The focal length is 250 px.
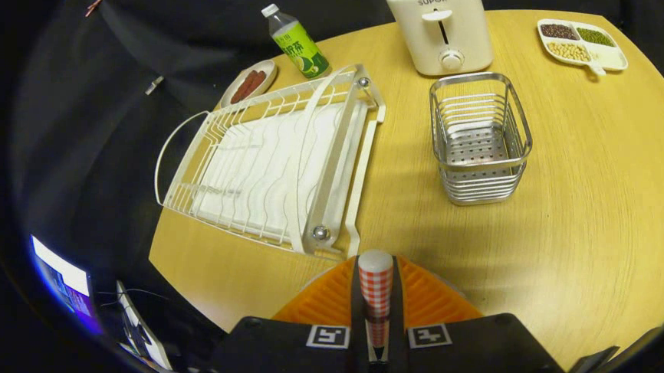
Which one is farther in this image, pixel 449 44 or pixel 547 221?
pixel 449 44

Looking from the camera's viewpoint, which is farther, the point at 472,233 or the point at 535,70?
the point at 535,70

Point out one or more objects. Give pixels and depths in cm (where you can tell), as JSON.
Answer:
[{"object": "spoon", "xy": [376, 289], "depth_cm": 9.8}, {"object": "matt wood-grain table", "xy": [594, 196]}]

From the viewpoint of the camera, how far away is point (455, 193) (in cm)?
20.8

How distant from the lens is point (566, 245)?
145 mm

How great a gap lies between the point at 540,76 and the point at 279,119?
1.454 ft

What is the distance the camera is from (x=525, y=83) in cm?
23.4

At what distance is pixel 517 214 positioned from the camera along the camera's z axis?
18.9 cm

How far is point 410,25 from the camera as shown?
23.8 cm

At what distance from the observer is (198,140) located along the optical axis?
1.597 feet

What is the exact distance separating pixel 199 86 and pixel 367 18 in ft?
2.479

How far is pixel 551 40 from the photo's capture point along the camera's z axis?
0.681 ft

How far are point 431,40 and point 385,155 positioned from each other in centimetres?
18.4

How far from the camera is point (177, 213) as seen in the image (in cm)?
56.3

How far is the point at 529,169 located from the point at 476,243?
4.14 inches

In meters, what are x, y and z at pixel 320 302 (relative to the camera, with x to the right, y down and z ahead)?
(-0.007, 0.057, 0.098)

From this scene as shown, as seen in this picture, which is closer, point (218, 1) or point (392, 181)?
point (392, 181)

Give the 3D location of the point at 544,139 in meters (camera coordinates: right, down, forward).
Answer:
(0.230, -0.055, 0.198)
